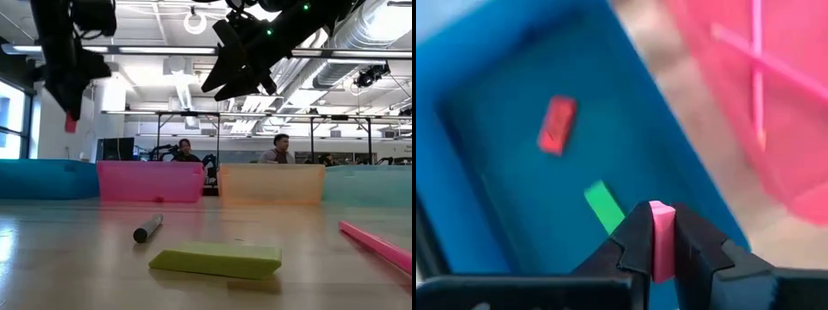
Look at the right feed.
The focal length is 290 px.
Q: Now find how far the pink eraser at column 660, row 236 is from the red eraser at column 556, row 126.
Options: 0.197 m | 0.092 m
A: 0.197 m
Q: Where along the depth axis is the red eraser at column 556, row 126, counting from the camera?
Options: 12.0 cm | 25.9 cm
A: 25.9 cm
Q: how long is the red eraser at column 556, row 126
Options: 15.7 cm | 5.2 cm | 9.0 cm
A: 5.2 cm
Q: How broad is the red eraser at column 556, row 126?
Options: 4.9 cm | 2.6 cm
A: 2.6 cm
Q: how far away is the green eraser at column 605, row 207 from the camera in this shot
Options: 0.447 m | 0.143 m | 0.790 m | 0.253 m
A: 0.253 m
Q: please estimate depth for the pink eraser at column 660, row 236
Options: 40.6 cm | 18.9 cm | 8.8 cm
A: 8.8 cm
